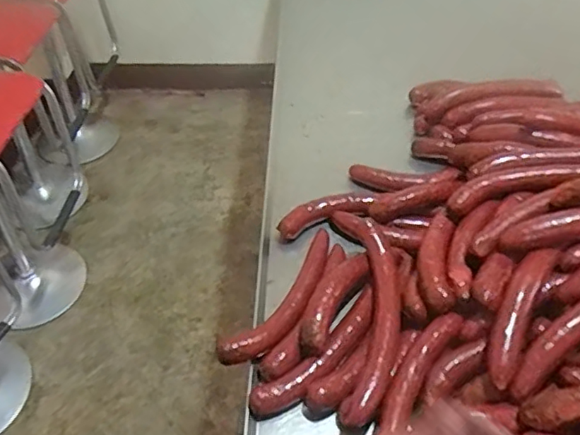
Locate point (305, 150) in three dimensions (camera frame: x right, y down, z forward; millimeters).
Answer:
(31, -153, 1243)

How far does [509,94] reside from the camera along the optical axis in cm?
116.1

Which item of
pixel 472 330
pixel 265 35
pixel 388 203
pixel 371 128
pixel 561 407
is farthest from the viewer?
pixel 265 35

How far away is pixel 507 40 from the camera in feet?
7.770

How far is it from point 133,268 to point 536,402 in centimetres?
145.6

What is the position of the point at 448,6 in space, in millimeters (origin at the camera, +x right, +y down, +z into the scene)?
(668, -899, 2379)

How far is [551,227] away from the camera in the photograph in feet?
2.676

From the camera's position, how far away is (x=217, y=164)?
2.266m

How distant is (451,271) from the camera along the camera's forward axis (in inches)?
33.42

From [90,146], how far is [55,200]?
49.3 cm

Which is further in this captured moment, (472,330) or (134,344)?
(134,344)

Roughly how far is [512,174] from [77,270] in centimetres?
148.1

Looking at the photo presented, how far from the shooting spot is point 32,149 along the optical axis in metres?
1.718

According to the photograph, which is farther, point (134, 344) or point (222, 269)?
point (222, 269)

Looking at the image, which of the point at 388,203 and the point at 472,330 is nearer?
the point at 472,330

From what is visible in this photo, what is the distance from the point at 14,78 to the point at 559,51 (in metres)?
2.049

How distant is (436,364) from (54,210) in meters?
1.483

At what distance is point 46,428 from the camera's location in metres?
1.550

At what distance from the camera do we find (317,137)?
1.253 meters

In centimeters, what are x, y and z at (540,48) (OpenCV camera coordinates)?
(101.8, -69.6, 232.8)

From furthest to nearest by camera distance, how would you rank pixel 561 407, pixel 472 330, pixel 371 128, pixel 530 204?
pixel 371 128, pixel 530 204, pixel 472 330, pixel 561 407

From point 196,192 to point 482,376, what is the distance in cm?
156.2

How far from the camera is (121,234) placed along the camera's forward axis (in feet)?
6.457
